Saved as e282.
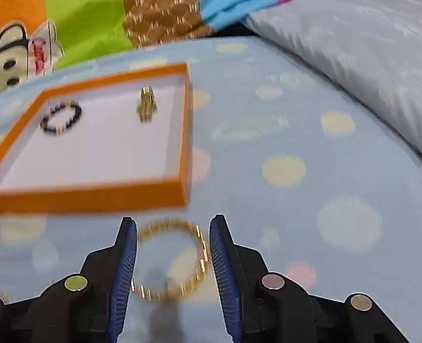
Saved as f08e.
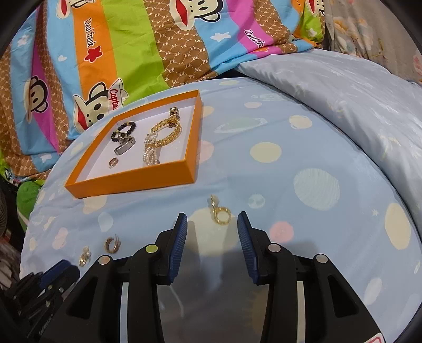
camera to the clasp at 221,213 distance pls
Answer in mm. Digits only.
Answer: 139
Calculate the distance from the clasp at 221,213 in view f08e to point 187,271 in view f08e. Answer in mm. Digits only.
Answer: 57
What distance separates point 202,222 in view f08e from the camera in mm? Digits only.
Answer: 136
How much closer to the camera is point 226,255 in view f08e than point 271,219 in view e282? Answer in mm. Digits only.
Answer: 92
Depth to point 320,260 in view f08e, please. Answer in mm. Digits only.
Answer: 62
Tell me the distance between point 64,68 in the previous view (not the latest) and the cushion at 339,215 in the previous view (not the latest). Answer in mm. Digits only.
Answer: 483
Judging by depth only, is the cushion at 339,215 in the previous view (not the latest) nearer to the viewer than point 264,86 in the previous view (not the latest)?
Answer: Yes.
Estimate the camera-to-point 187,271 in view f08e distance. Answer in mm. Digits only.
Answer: 111
